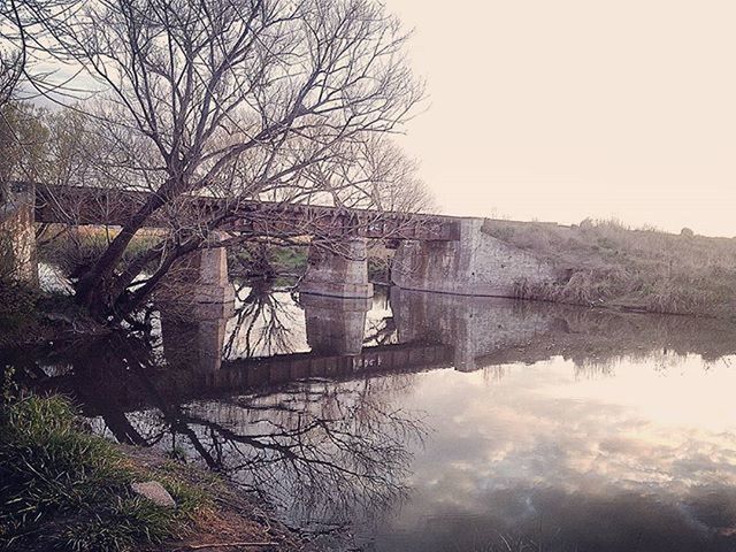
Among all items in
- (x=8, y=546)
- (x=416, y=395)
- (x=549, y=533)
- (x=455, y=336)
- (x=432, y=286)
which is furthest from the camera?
(x=432, y=286)

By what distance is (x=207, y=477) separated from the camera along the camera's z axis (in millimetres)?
6996

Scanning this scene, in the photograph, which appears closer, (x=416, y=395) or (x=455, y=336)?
(x=416, y=395)

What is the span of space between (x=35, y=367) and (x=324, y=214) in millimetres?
14134

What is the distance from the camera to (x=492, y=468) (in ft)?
28.4

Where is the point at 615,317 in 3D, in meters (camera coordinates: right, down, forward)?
(12.36, 2.09, 29.53)

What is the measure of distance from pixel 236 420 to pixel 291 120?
23.0ft

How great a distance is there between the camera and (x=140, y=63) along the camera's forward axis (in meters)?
12.4

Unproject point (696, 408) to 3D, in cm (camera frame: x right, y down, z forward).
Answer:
(732, 296, 1320)

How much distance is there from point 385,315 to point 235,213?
577 inches

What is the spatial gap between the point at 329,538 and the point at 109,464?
2.34 metres

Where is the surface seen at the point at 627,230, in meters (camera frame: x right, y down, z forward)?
(20.78, -3.64, 47.44)

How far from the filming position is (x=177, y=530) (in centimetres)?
506

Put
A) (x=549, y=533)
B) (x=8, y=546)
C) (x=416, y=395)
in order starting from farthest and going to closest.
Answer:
(x=416, y=395) > (x=549, y=533) > (x=8, y=546)

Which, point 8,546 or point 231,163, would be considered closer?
point 8,546

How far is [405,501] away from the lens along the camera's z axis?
7223 mm

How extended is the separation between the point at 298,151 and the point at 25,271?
27.0 feet

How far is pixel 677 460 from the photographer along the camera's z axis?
31.5 feet

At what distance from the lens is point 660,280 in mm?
34625

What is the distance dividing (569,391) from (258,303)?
18.5 m

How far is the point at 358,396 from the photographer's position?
507 inches

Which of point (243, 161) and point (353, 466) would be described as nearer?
point (353, 466)

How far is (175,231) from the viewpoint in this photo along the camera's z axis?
1402 cm
